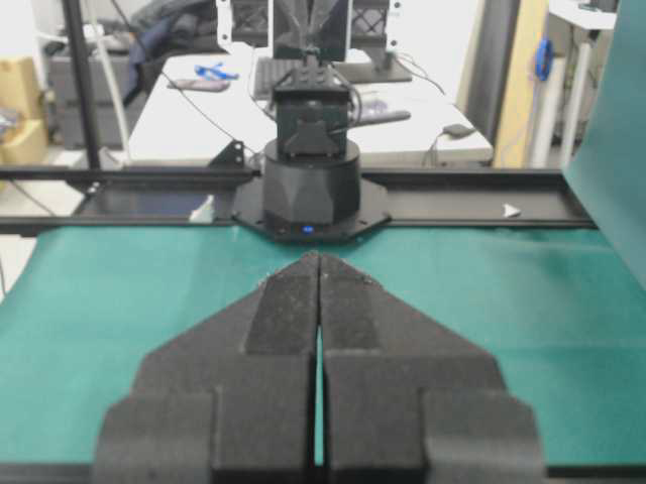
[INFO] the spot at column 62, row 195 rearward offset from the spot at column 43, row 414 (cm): 41.1
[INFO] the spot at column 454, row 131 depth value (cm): 118.7
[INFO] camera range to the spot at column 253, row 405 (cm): 8.2
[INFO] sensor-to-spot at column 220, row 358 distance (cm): 9.4
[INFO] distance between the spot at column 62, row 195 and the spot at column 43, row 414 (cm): 48.6
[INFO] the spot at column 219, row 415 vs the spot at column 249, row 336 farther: spot at column 249, row 336
